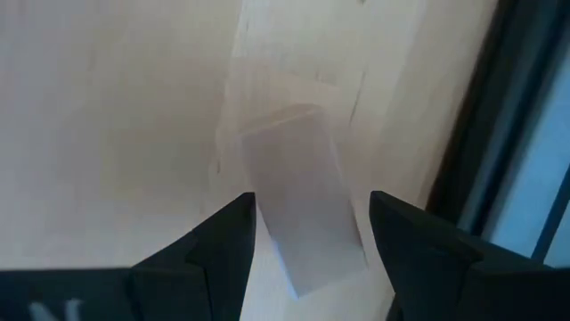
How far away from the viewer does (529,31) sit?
0.11 m

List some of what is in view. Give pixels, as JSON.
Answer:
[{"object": "tan block", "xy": [303, 201]}]

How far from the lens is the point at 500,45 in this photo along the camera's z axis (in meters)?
0.12

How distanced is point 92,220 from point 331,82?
110 mm

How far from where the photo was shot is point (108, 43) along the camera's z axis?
0.334 ft

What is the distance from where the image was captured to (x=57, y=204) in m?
0.11

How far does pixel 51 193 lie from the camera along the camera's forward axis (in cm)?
10.9

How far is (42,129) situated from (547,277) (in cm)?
14.4

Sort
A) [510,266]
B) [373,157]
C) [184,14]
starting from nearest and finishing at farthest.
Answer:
[510,266] < [184,14] < [373,157]

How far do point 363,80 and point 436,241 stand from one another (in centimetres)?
7.1

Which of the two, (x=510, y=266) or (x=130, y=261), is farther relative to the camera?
(x=130, y=261)

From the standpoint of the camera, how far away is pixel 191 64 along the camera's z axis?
0.11 meters

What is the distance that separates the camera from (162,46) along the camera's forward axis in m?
0.10

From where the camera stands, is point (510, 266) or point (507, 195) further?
point (507, 195)

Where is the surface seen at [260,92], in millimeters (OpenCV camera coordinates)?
(-9, -26, 112)

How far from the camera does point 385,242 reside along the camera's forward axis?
9.1cm

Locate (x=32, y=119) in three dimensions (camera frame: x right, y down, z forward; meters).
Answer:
(-0.092, -0.014, 0.103)

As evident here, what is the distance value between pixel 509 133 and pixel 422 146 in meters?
0.03
